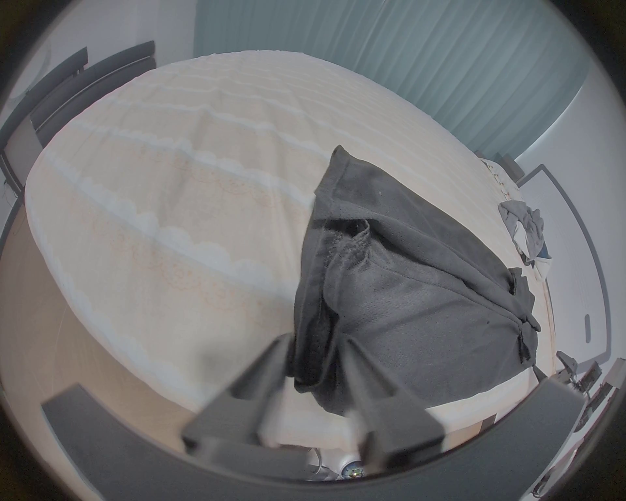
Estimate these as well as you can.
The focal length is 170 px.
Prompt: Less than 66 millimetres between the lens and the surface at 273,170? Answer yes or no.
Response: No

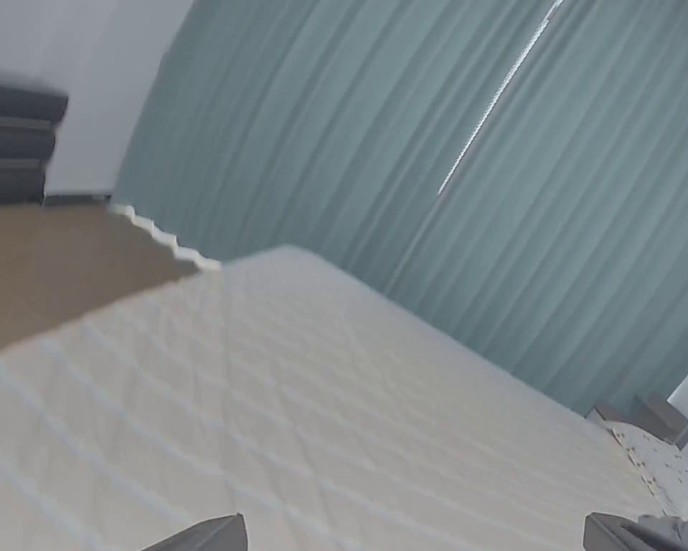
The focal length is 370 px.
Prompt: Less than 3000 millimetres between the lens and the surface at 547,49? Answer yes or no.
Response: Yes

